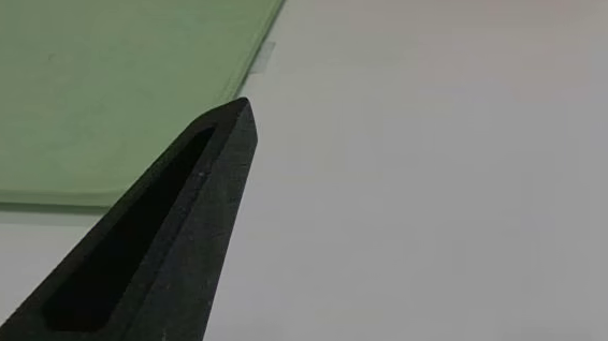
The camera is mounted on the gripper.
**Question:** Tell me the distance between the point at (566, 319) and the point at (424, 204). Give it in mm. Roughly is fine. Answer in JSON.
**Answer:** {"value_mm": 76}

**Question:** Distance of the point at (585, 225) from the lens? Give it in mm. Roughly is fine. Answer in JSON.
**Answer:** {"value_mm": 257}

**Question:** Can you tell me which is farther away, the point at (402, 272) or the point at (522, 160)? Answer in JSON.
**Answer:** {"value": "point at (522, 160)"}

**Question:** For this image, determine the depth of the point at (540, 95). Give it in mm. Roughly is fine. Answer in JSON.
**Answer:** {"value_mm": 327}

